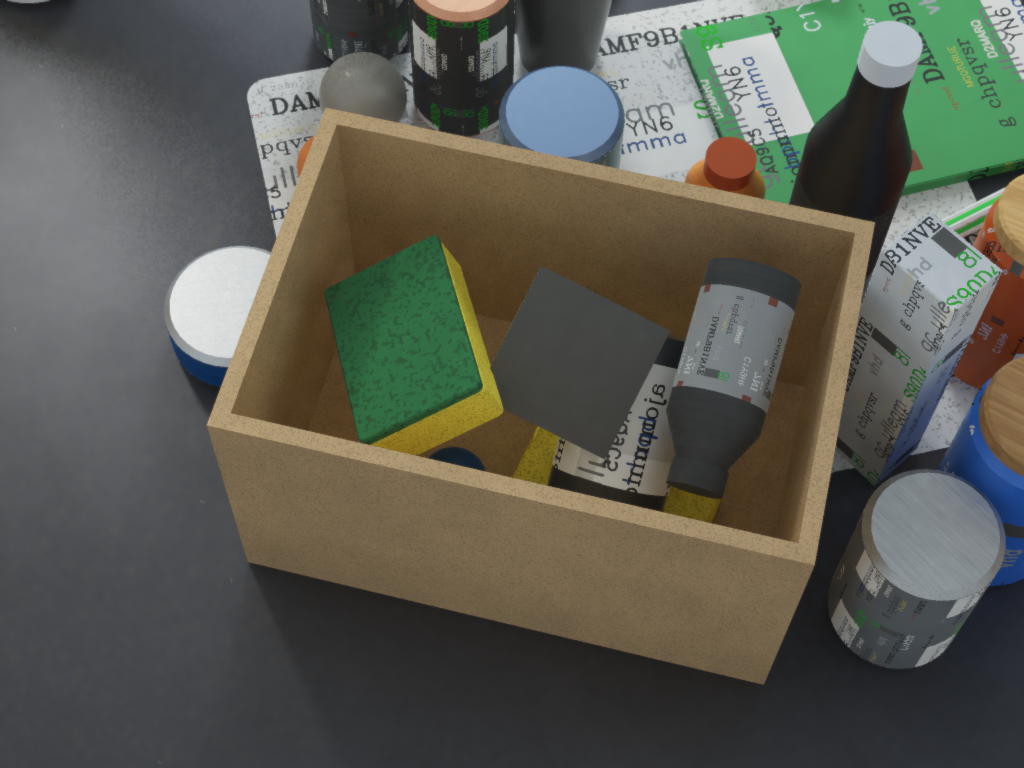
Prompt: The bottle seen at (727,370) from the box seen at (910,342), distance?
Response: 10 cm

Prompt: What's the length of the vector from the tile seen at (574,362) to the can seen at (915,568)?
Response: 20 cm

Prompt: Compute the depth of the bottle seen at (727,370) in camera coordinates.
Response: 88 cm

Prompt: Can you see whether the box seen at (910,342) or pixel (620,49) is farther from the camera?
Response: pixel (620,49)

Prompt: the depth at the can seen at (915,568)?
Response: 89 cm

